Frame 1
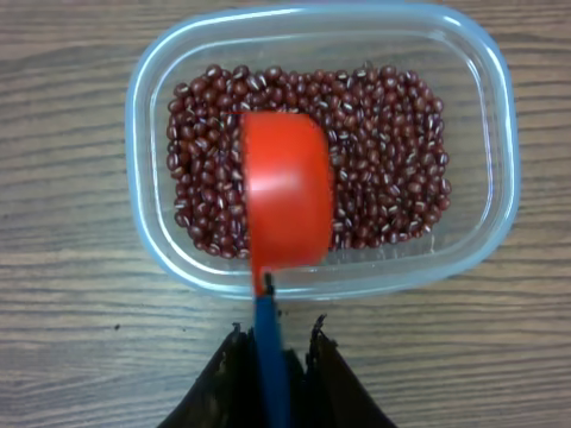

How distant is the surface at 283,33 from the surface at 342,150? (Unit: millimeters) 65 millimetres
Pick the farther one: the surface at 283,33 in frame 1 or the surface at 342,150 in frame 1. the surface at 342,150 in frame 1
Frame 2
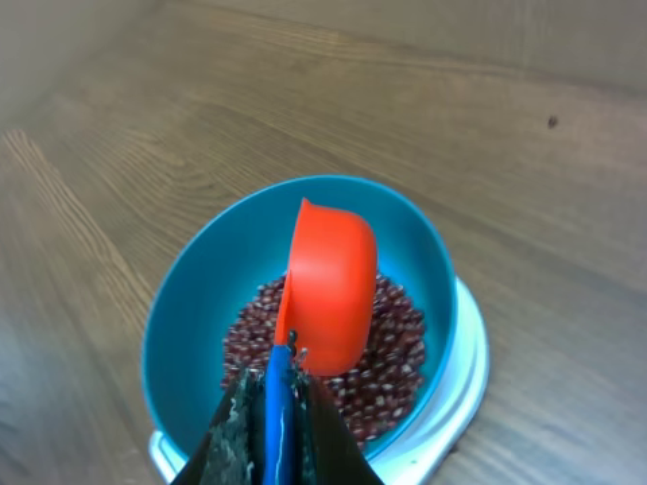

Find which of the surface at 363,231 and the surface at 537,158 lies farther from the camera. the surface at 537,158
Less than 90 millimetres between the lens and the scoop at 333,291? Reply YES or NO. NO
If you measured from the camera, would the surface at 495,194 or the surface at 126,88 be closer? the surface at 495,194
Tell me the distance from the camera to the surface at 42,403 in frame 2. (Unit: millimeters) 368 millimetres
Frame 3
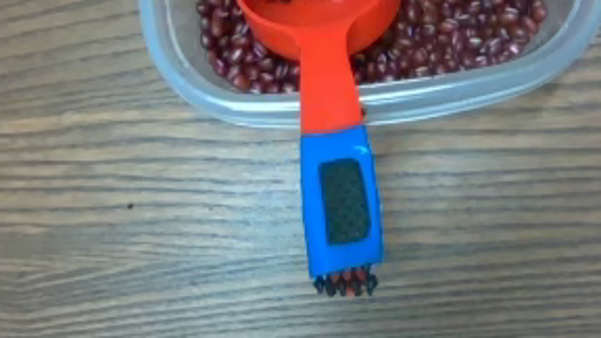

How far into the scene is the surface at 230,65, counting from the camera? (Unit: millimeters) 265 millimetres
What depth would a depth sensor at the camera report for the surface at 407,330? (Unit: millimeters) 295 millimetres
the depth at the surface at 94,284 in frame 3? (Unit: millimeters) 312 millimetres
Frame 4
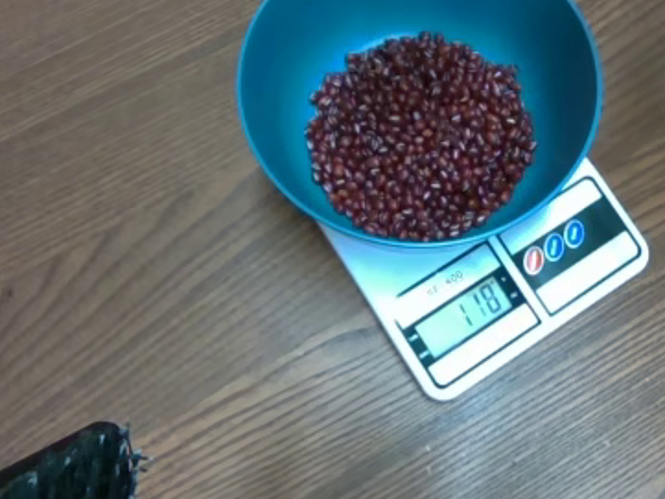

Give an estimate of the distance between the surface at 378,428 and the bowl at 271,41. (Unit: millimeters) 210 millimetres
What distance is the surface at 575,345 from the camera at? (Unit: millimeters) 325 millimetres
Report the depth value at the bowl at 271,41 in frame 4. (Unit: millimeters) 302 millimetres
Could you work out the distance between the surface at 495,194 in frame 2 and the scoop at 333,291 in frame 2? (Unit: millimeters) 247 millimetres
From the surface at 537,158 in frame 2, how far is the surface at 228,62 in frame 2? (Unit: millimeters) 437 millimetres
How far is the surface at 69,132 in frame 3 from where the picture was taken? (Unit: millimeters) 314 millimetres
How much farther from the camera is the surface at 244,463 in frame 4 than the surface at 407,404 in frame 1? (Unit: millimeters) 107 millimetres
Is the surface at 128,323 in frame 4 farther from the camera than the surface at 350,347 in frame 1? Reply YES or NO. YES
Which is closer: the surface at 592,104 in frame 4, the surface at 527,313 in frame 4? the surface at 592,104 in frame 4
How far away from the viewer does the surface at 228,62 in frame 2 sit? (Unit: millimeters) 606 millimetres
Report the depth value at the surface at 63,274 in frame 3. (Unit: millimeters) 314 millimetres
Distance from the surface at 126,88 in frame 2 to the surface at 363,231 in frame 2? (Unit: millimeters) 664 millimetres
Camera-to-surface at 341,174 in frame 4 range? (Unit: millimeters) 320 millimetres
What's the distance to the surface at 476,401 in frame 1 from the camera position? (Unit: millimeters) 229 millimetres
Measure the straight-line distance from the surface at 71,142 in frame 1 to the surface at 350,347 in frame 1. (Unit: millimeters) 201 millimetres
